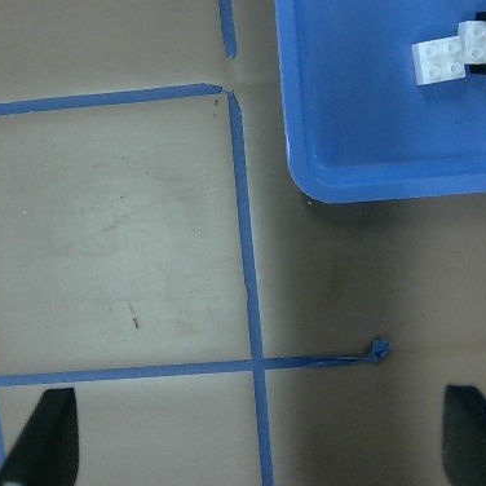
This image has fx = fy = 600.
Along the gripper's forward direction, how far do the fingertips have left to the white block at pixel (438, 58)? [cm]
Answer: about 31.2 cm
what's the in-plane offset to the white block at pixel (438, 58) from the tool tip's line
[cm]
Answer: 15.4 cm right and 11.4 cm up
